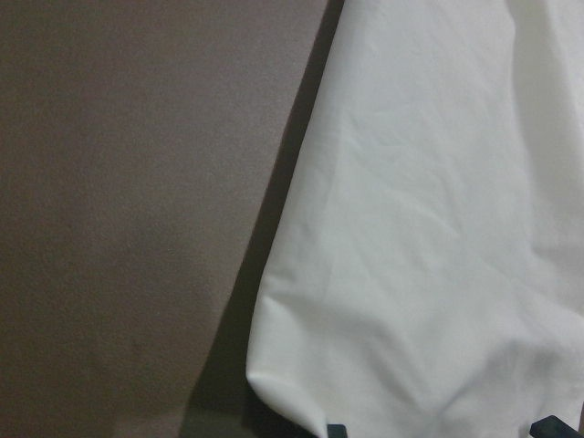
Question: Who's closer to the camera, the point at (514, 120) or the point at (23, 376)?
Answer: the point at (23, 376)

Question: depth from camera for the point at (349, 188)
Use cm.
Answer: approx. 19.4 centimetres

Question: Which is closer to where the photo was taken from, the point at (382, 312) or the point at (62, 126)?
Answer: the point at (62, 126)

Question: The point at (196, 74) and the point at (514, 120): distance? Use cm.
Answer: approx. 24.7 centimetres

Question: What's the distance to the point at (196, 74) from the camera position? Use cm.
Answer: approx. 16.8 centimetres

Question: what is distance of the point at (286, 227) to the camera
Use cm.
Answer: approx. 17.7 centimetres

